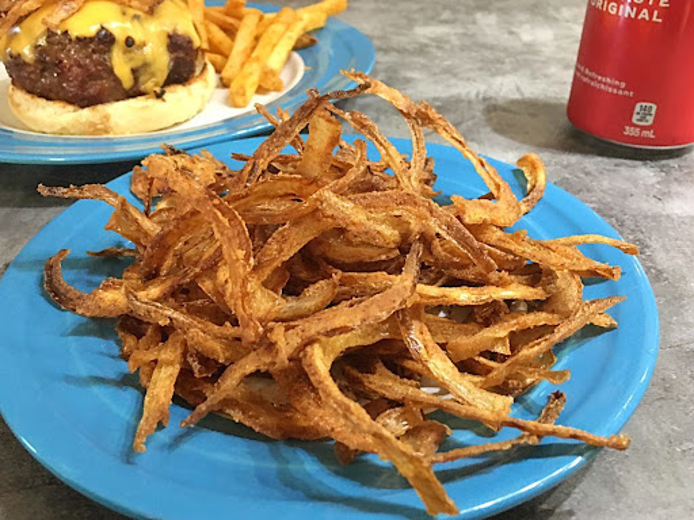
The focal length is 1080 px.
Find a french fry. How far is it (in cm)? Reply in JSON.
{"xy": [259, 60], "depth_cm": 50.0}
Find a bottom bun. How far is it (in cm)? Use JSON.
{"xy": [115, 113], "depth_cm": 46.4}
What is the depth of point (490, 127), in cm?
51.4
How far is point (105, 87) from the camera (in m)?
0.465
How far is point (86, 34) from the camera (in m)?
0.455
